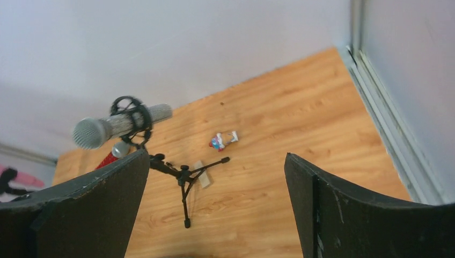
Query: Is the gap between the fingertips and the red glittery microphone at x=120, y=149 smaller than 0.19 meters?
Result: nope
